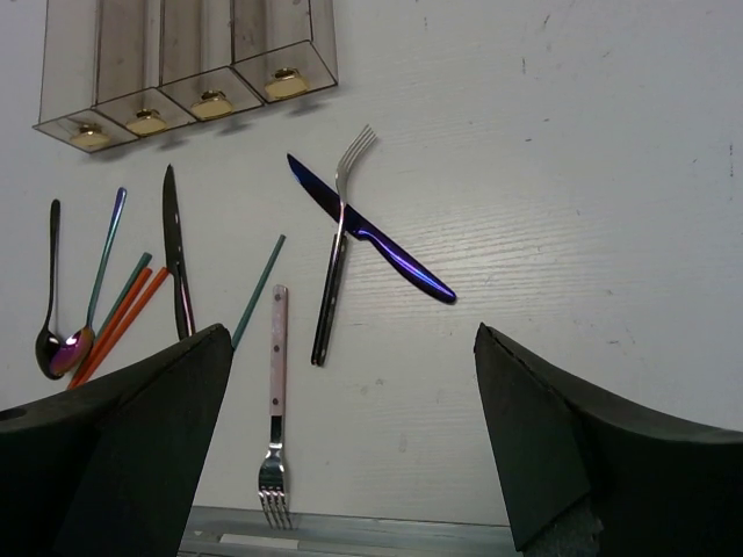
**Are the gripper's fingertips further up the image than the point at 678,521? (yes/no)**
Yes.

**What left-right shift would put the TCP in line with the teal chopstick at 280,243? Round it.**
Left by 8 cm.

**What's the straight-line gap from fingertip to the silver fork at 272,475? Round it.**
29 cm.

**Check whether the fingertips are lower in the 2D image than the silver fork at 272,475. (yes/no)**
No.

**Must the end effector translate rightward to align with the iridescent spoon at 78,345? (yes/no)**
No.

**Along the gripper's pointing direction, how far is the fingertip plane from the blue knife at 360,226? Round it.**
21 cm.

